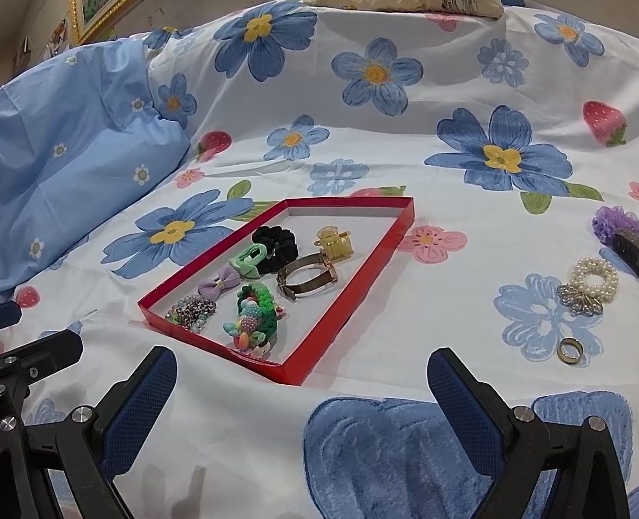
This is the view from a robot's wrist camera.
1. How far do you reckon the shallow red tray @ <333, 317> is from pixel <369, 431> in centimeters? Round it.
10 centimetres
2. Quick one: depth of the shallow red tray @ <333, 317> in centimeters? Round it.
23 centimetres
3. Need the farther of pixel <196, 12> and pixel <228, 446> from the camera.
pixel <196, 12>
4. Give the depth of pixel <262, 203> relative to the camera. [centimeters] Round it.
52 centimetres
5. Please report the distance between the lens and pixel <369, 431>. [centimeters] Round it.
13 centimetres
6. Depth estimate for pixel <174, 35>, please. [centimeters] Round it.
77 centimetres
